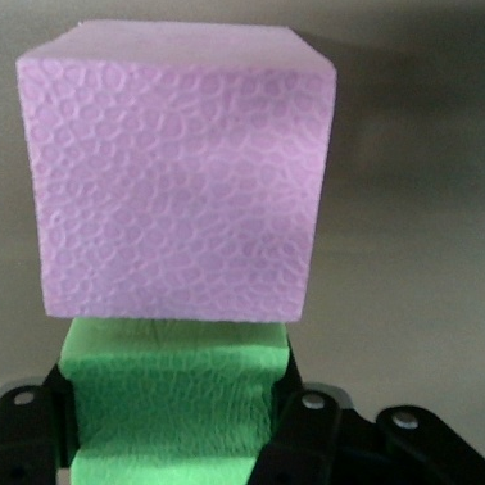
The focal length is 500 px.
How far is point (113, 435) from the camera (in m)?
0.130
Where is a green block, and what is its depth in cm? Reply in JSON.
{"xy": [173, 394], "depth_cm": 12.7}
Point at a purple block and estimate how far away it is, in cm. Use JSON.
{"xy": [178, 135], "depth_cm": 9.2}
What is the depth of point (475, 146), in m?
0.162
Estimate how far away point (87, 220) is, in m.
0.099
